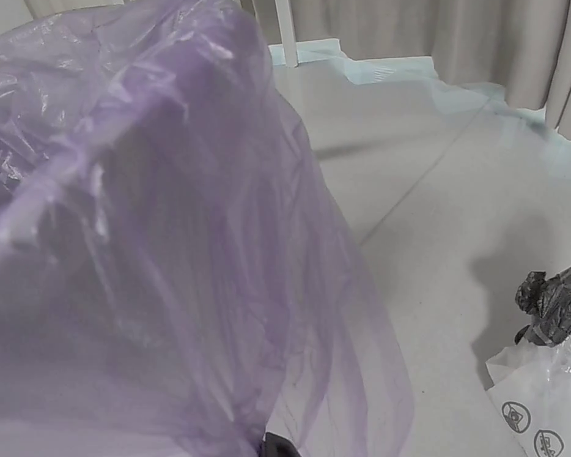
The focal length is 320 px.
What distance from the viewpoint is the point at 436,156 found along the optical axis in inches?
16.02

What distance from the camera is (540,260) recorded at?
0.279 meters

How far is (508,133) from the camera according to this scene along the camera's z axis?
42.8cm

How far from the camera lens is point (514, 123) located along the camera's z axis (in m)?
0.446

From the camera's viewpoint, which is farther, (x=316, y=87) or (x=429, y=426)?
(x=316, y=87)

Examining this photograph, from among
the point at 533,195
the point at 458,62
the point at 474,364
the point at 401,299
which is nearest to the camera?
the point at 474,364

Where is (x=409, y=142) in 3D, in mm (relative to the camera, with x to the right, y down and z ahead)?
(173, -122, 433)

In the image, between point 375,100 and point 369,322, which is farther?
point 375,100

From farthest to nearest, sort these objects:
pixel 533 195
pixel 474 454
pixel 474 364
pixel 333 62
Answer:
pixel 333 62
pixel 533 195
pixel 474 364
pixel 474 454

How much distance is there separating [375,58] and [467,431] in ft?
2.057

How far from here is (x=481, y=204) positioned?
0.340 metres

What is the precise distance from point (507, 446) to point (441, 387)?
0.070 m

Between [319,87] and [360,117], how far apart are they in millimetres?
142

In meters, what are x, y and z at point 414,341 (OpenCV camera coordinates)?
(0.110, 0.091, 0.246)

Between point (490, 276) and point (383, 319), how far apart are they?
12.0 centimetres

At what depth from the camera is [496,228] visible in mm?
314

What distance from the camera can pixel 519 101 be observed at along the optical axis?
40.6cm

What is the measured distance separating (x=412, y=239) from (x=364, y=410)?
7.36 inches

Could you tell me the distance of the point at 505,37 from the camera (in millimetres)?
416

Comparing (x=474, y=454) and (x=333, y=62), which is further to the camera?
(x=333, y=62)

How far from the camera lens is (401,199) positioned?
0.361 meters

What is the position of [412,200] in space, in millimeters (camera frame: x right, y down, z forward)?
(145, -34, 357)

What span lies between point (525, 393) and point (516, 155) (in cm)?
34.8
